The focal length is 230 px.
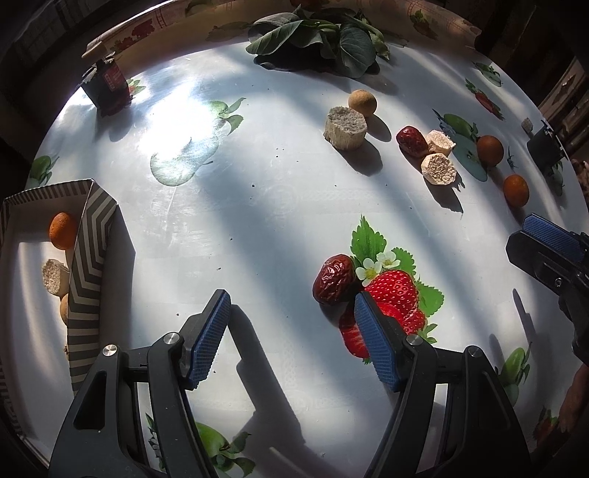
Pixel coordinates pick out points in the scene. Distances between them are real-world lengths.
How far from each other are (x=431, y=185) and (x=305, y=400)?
173mm

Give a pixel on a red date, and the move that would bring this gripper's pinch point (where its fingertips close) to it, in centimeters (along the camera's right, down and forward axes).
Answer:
(333, 279), offset (2.1, -1.5, -1.8)

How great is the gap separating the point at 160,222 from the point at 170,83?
0.184 meters

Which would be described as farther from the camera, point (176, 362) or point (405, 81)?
point (405, 81)

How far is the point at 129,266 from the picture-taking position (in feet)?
0.421

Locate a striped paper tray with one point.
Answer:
[88, 257]

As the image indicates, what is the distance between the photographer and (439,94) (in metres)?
0.190

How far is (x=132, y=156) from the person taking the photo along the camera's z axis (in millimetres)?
155

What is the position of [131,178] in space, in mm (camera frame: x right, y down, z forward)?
(-132, -51, 149)

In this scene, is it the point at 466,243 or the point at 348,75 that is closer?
the point at 466,243

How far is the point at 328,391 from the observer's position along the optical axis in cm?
10.9

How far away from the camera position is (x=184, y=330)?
0.265ft

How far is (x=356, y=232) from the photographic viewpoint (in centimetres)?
13.6

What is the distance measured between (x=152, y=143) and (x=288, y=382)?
21.0 cm

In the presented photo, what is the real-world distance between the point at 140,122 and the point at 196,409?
0.824ft

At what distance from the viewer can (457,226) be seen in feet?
0.459

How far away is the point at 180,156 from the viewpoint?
0.153m

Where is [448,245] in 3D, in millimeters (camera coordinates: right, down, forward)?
(113, 4, 135)

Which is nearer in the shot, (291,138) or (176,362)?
(176,362)
